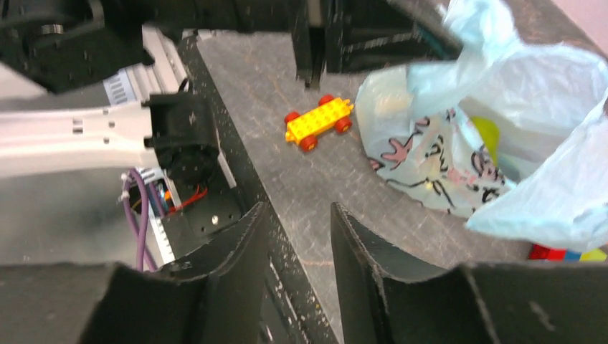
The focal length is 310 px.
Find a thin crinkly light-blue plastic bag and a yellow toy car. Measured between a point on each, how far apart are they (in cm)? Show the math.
Thin crinkly light-blue plastic bag: at (533, 87), depth ~ 29.5 cm
Yellow toy car: at (309, 125), depth ~ 46.3 cm
Offset across the image ~ 21.2 cm
Depth offset = 46.3 - 29.5 = 16.8 cm
Total distance = sqrt(offset across the image**2 + depth offset**2) = sqrt(21.2**2 + 16.8**2) = 27.0 cm
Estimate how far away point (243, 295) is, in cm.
8.6
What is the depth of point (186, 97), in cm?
34.4
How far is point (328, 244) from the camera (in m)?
0.433
